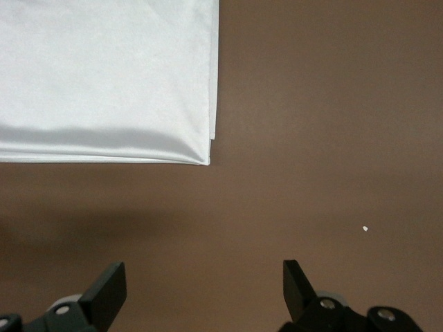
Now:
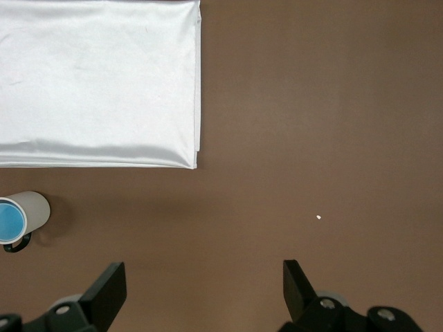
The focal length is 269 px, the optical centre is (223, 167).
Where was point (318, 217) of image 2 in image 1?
[365, 228]
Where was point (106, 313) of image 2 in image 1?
on the gripper
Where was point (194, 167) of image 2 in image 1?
[208, 161]
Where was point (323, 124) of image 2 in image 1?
[374, 107]
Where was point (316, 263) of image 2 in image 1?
[361, 286]
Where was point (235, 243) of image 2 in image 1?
[261, 268]
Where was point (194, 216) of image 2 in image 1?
[205, 234]
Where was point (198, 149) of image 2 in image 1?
[213, 137]
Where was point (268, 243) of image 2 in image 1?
[303, 266]
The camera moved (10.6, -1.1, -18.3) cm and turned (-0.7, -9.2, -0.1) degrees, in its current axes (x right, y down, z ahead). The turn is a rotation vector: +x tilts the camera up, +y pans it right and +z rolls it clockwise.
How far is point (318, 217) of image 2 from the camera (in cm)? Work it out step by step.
Match in image 1: (365, 228)
Lens distortion: small
Without the rotation = (365, 228) rotated by (0.7, 9.2, 0.1) degrees = (425, 231)
Shift in x = 425 - 318 = 107 px
Pixels from centre = 425 - 223 = 202 px
Depth = (focal length * move right - pixels from centre * move ahead) / shift = (269 * 10.6 - 202 * (-18.3)) / 107 = (2851.4 - (-3696.6)) / 107 = 6548 / 107 = 61.2 cm
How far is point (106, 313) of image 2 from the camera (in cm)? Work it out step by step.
Match in image 1: it moves with the camera, so can't triangulate
Depth: about 12.5 cm
